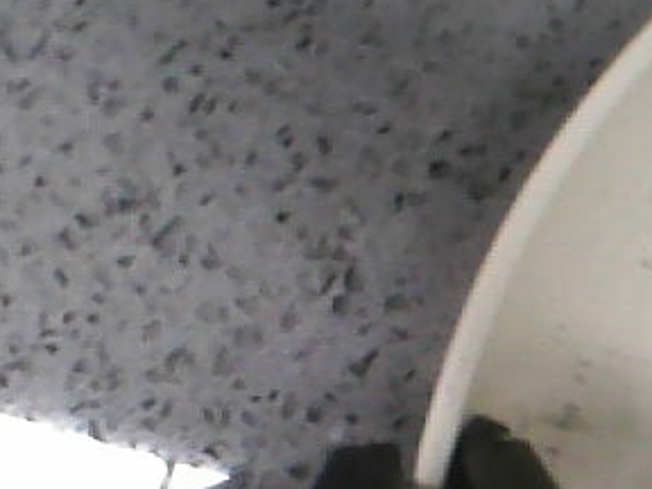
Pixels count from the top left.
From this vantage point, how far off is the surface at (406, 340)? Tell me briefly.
The distance between the lens and the surface at (406, 340) is 0.140 m.
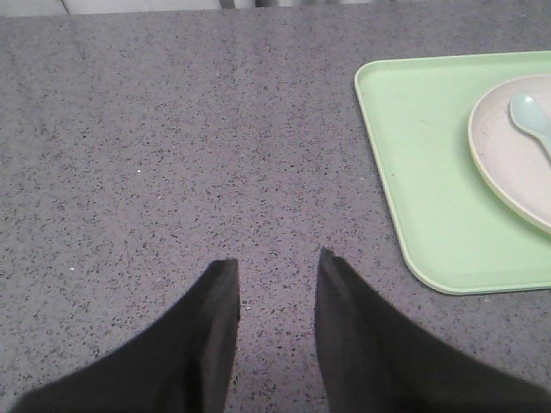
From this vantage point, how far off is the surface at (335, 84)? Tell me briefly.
The distance between the lens and the surface at (335, 84) is 0.452 m.
